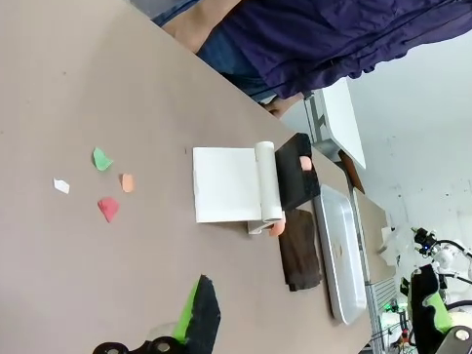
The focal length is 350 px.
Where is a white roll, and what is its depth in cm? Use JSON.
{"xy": [263, 150], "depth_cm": 47.3}
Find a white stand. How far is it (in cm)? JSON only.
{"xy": [236, 179], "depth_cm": 46.2}
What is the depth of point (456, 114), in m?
3.355
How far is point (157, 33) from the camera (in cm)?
44.3
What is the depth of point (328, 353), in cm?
70.2
